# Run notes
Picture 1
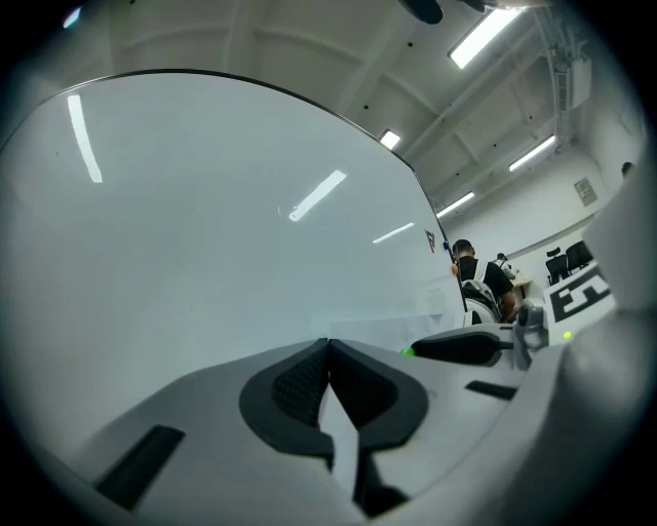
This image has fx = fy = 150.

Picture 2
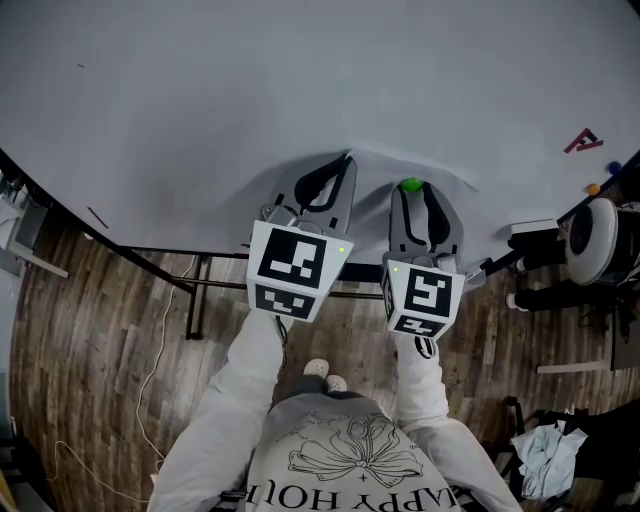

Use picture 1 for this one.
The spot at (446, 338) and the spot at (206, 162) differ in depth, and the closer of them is the spot at (206, 162).
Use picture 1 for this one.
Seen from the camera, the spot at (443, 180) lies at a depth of 3127 millimetres.
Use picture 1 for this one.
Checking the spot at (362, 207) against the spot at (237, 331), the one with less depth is the spot at (237, 331).
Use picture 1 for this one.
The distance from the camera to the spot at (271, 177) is 136 millimetres.
